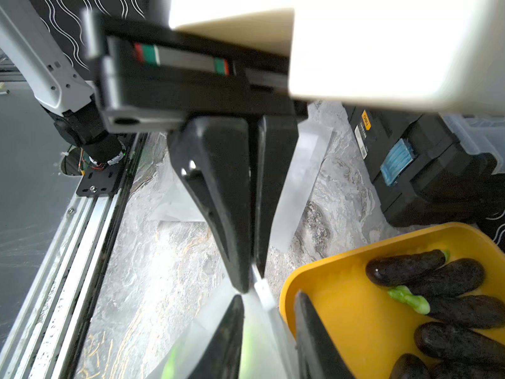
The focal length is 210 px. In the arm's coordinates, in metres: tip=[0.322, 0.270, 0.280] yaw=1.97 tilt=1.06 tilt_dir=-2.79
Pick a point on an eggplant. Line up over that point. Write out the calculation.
Eggplant: pixel (446, 341)
Going straight down, the gripper lands at: (272, 307)
Error right in the image ≈ 0.252 m
Error up in the image ≈ -0.012 m
Image right, in the arm's axes = (cos(yaw), sin(yaw)) = (cos(1.97), sin(1.97)) = (-0.389, 0.921)
Image up, in the arm's axes = (-sin(yaw), cos(yaw)) = (-0.921, -0.389)
Move = error right * image right + error up * image up = 0.252 * (-0.389, 0.921) + (-0.012) * (-0.921, -0.389) = (-0.087, 0.237) m
New position = tip + move = (0.322, 0.270) + (-0.087, 0.237) = (0.235, 0.507) m
Length of the move = sqrt((-0.087)^2 + 0.237^2) = 0.252 m
Lined up already (within 0.02 m)? 0.252 >= 0.02, so no
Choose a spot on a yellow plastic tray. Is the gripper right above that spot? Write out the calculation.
Yellow plastic tray: pixel (370, 324)
Going straight down, the gripper lands at: (272, 307)
Error right in the image ≈ 0.172 m
Error up in the image ≈ 0.008 m, ignoring height (the point only appears below the landing spot because of the viewpoint)
Image right, in the arm's axes = (cos(yaw), sin(yaw)) = (cos(1.97), sin(1.97)) = (-0.389, 0.921)
Image up, in the arm's axes = (-sin(yaw), cos(yaw)) = (-0.921, -0.389)
Move = error right * image right + error up * image up = 0.172 * (-0.389, 0.921) + 0.008 * (-0.921, -0.389) = (-0.074, 0.155) m
New position = tip + move = (0.322, 0.270) + (-0.074, 0.155) = (0.248, 0.425) m
Length of the move = sqrt((-0.074)^2 + 0.155^2) = 0.172 m
Lined up (within 0.02 m)? 0.172 >= 0.02, so no
